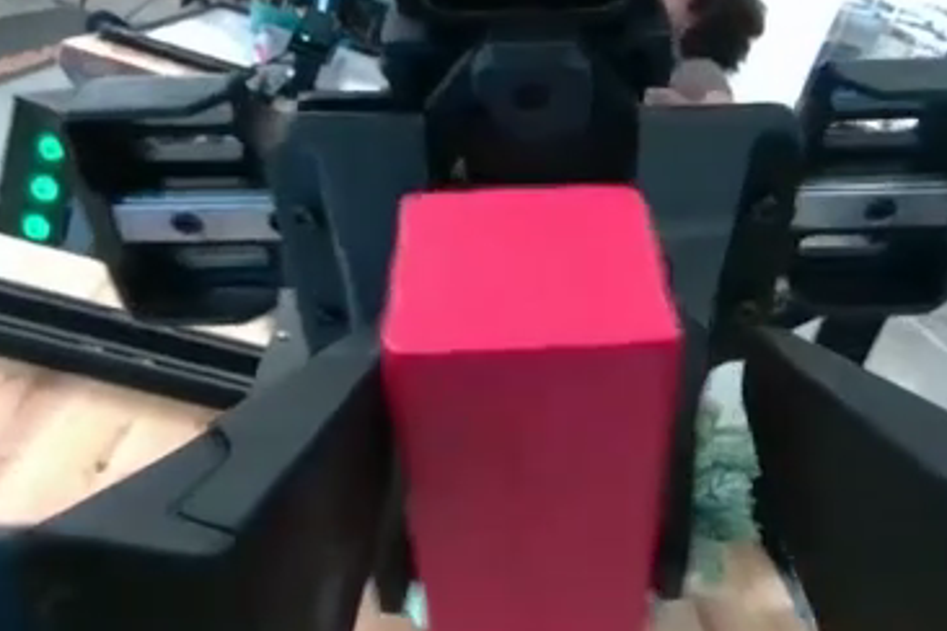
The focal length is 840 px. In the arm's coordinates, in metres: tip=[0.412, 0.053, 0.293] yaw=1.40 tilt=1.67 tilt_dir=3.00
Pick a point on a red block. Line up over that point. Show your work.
Red block: pixel (531, 316)
Where the gripper would land: (587, 368)
Offset right in the image ≈ -0.011 m
Offset up in the image ≈ -0.013 m, after correcting for the viewing angle (in raw pixels, the point is above the landing spot)
Image right, in the arm's axes = (cos(yaw), sin(yaw)) = (cos(1.40), sin(1.40)) = (0.170, 0.985)
Image up, in the arm's axes = (-sin(yaw), cos(yaw)) = (-0.985, 0.170)
Move = offset right × image right + offset up × image up = -0.011 × (0.170, 0.985) + (-0.013) × (-0.985, 0.170) = (0.011, -0.013) m
Goal = tip + move = (0.412, 0.053) + (0.011, -0.013) = (0.423, 0.040) m
Distance to move = √(0.011² + (-0.013)²) = 0.017 m
Lined up before the move (within 0.02 m)? 0.017 < 0.02, so yes
